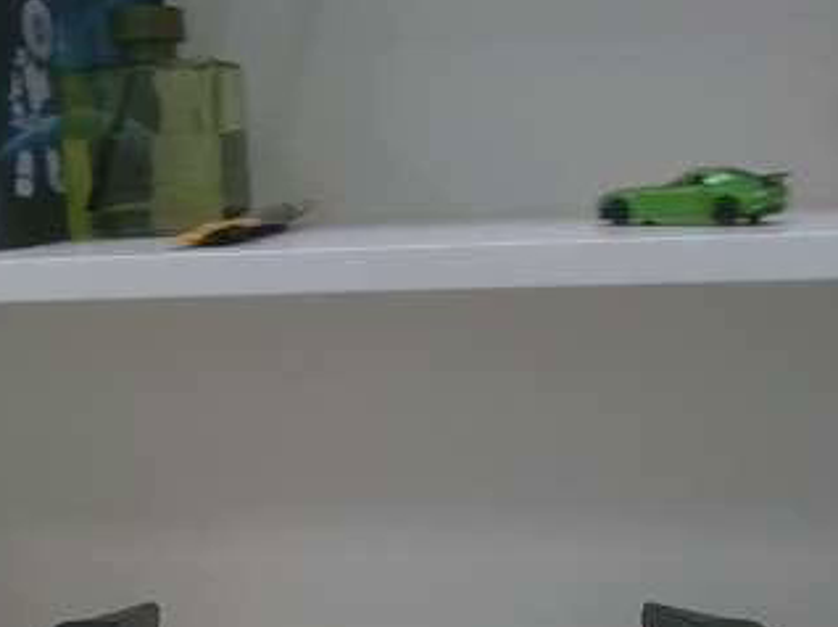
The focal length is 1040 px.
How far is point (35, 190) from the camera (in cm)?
52.0
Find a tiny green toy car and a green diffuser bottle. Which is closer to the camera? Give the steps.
Tiny green toy car: pixel (704, 198), depth: about 44.4 cm
Green diffuser bottle: pixel (154, 122), depth: about 53.1 cm
Depths: 44.4 < 53.1
Closer to the camera: tiny green toy car
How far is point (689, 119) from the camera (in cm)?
61.5
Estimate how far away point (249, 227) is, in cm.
48.5
